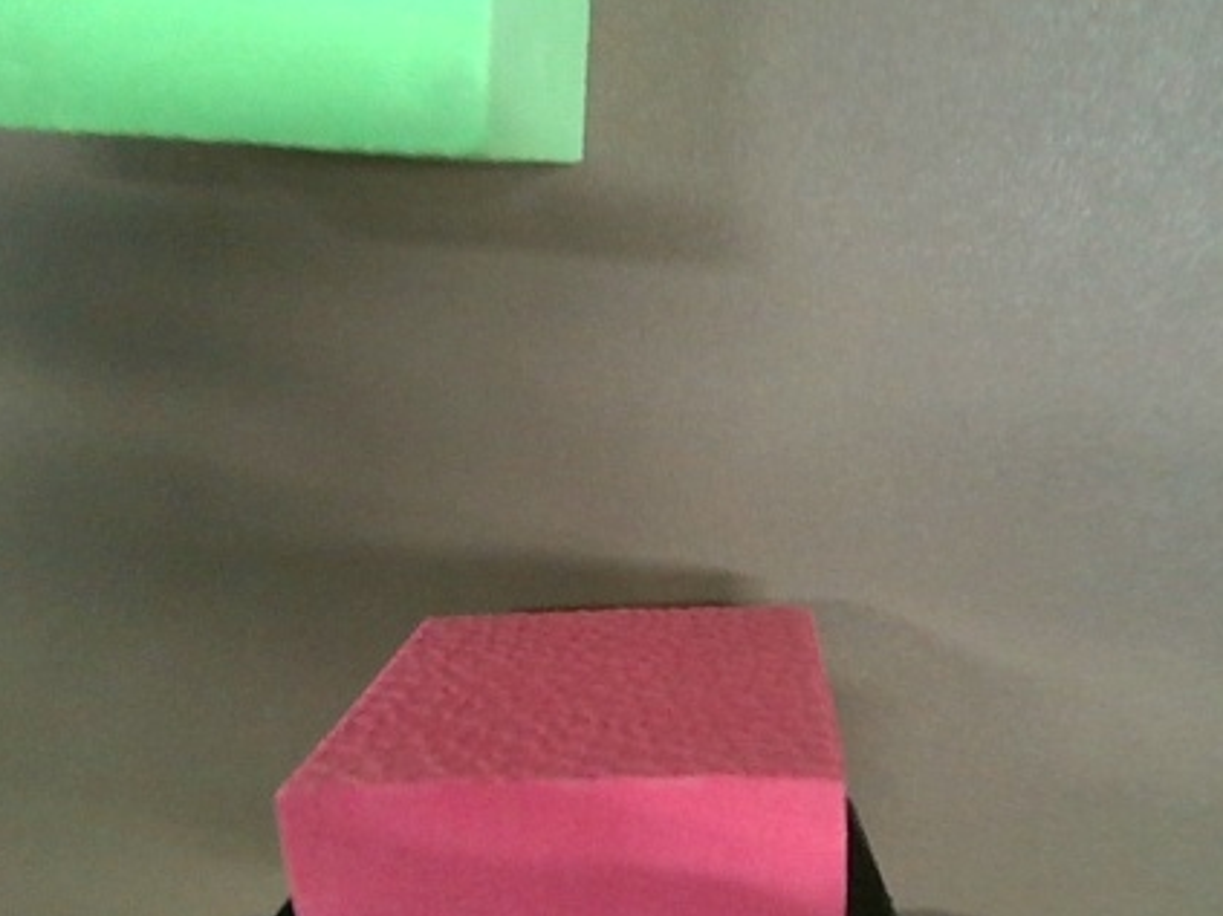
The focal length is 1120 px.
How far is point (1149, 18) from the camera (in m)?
0.16
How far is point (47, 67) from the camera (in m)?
0.11
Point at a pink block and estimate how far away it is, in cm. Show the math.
Pixel: (568, 833)
Opposite edges: (287, 865), (842, 865)
Size in pixels = 842 - 287 = 555 px
Physical size ≈ 5.6 cm
Distance = focal length · physical size / size in pixels = 1120 · 5.6 / 555 = 11.3 cm
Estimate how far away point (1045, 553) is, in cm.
18.2
